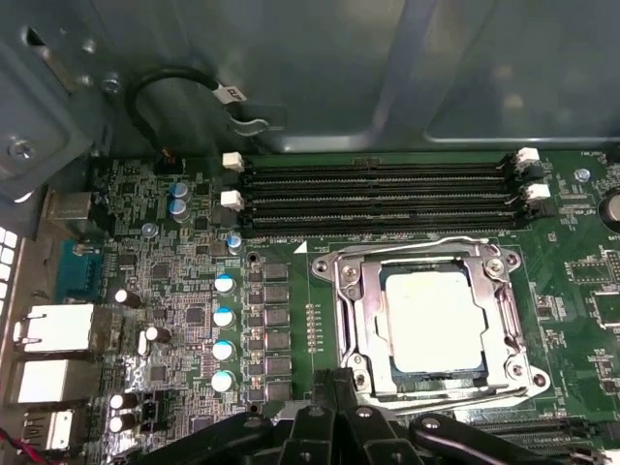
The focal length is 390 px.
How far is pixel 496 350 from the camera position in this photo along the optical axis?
0.168 meters

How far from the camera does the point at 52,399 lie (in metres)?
0.134

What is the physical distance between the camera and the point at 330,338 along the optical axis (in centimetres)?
17.3

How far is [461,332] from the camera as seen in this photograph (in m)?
0.169

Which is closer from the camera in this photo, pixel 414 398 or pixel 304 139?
pixel 414 398

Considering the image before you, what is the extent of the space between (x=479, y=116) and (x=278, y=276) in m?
0.124

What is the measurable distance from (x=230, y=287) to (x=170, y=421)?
0.060 metres

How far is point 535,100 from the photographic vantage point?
0.177m

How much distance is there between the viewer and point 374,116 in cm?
18.5

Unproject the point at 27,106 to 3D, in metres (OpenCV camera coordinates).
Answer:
(-0.086, -0.040, 0.116)

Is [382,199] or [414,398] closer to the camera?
[414,398]

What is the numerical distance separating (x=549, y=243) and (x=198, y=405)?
0.610 feet

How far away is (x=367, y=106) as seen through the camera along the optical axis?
0.582 feet

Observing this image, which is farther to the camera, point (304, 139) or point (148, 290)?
point (304, 139)

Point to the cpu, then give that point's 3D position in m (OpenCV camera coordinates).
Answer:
(433,318), at (0.056, 0.036, 0.171)

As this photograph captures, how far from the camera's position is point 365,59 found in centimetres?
15.1

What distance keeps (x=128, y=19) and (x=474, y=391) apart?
196 millimetres

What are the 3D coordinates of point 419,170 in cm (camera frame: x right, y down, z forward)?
(5.8, -3.5, 20.1)
